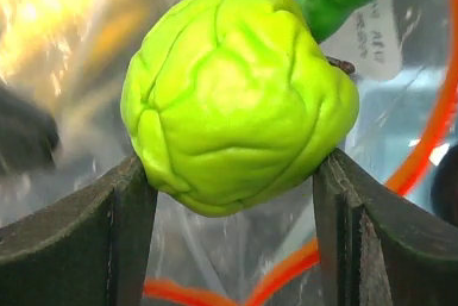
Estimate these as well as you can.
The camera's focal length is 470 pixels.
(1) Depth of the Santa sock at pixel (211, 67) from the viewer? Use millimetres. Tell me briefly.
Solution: This photo doesn't show any Santa sock.
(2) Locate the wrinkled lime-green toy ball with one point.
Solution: (236, 110)
